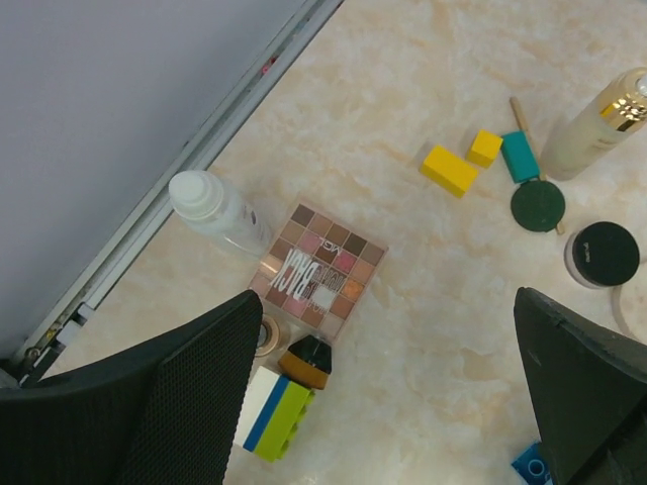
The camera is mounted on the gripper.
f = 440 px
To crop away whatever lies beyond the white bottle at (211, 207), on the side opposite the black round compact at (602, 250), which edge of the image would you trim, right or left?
Left.
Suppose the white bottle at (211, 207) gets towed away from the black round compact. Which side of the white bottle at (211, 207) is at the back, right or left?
Right.
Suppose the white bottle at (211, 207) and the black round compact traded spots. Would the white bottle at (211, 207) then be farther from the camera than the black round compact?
Yes.
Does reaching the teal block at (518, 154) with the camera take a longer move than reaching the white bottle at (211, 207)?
Yes.
